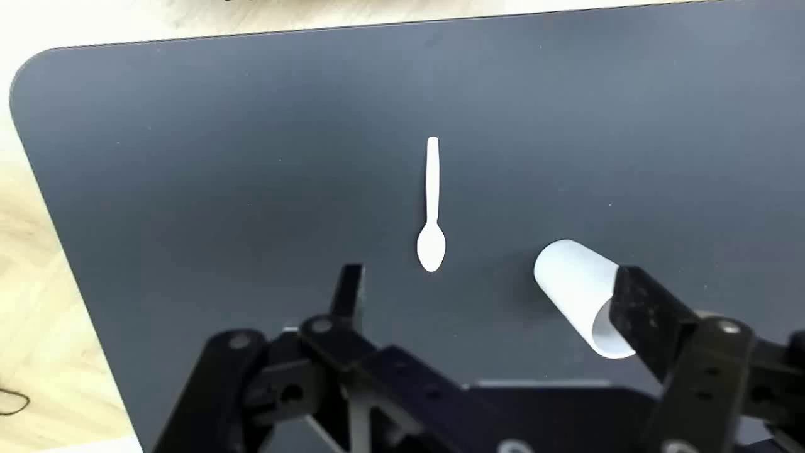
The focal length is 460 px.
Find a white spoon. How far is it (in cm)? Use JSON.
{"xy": [431, 236], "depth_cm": 50.8}
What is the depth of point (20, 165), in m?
1.086
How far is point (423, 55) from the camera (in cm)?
44.3
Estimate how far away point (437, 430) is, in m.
0.075
